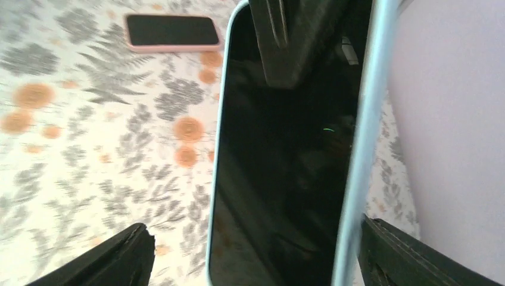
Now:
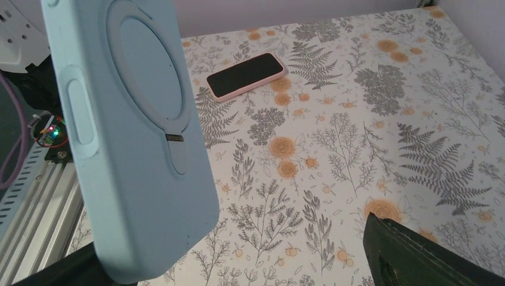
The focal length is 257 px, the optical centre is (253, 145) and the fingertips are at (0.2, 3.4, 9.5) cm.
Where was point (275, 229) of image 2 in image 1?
[150, 221]
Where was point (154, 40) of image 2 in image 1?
out of view
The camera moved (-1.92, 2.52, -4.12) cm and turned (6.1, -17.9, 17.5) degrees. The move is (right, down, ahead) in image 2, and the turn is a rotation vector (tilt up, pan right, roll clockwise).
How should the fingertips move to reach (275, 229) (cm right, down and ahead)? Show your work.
Match in image 1: (150, 221)
Lens distortion: small
Without the rotation = (150, 221) rotated by (-6.1, 17.9, -17.5) degrees = (262, 262)
Shift in y = 262 − 229 = 33 px
Pixels from centre = 262 − 145 = 117 px
Depth = (focal length × move down − pixels from centre × move ahead) / shift = (257 × 2.52 − 117 × (-4.12)) / 33 = (647.64 − (-482.04)) / 33 = 1129.68 / 33 = 34.2 cm
Right of the camera = (x − centre x) × depth / focal length = (275 − 253) × 34.2 / 257 = 2.9 cm
Down from the camera = (y − centre y) × depth / focal length = (229 − 145) × 34.2 / 257 = 11.2 cm
Offset = (right, down, depth) − fingertips = (2.9, 11.2, 34.2) − (0.2, 3.4, 9.5) = (2.7, 7.8, 24.7) cm
Would the fingertips close on that exact spot? no
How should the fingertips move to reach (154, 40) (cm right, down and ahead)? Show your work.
Match in image 1: out of view, so can't triangulate
Estimated depth ≈ 11.4 cm
Right of the camera = (x − centre x) × depth / focal length = (154 − 253) × 11.4 / 257 = -4.4 cm
Down from the camera = (y − centre y) × depth / focal length = (40 − 145) × 11.4 / 257 = -4.7 cm
Offset = (right, down, depth) − fingertips = (-4.4, -4.7, 11.4) − (0.2, 3.4, 9.5) = (-4.6, -8.1, 1.9) cm
Would the fingertips close on that exact spot? no
